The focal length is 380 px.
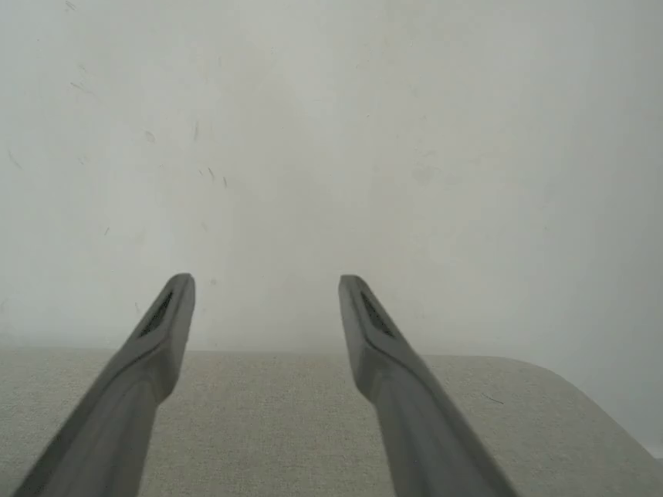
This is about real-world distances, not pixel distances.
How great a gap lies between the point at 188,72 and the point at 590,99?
0.498 m

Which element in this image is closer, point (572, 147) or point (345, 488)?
point (345, 488)

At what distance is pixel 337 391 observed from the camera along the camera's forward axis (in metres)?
0.401

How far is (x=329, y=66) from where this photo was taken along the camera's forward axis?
46.2 cm

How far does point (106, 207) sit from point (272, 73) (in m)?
0.294

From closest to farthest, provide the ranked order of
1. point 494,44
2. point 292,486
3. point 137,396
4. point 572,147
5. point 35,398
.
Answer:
point 137,396 < point 292,486 < point 35,398 < point 494,44 < point 572,147

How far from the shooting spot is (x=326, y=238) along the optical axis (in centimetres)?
54.1

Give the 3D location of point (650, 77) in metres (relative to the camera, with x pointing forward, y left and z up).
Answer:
(0.504, -0.385, 0.208)

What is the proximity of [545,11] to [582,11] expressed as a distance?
0.044 m

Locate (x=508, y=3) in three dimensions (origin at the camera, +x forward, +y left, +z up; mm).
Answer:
(458, -202, 283)

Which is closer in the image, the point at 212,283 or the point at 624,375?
the point at 212,283

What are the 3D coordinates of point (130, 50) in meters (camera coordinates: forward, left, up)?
(0.428, 0.247, 0.246)

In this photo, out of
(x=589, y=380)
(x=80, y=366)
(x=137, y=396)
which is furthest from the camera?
(x=589, y=380)

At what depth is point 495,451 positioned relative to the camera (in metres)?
0.349

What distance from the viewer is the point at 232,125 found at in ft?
1.552

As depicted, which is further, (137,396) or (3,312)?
(3,312)

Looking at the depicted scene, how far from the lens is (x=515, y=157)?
52.5 centimetres

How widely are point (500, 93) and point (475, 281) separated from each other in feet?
0.833

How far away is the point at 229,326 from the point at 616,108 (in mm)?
590

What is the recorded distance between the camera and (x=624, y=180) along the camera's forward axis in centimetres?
55.0

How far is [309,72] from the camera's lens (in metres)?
0.462

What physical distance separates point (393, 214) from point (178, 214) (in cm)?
29.7

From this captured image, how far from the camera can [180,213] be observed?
19.91 inches
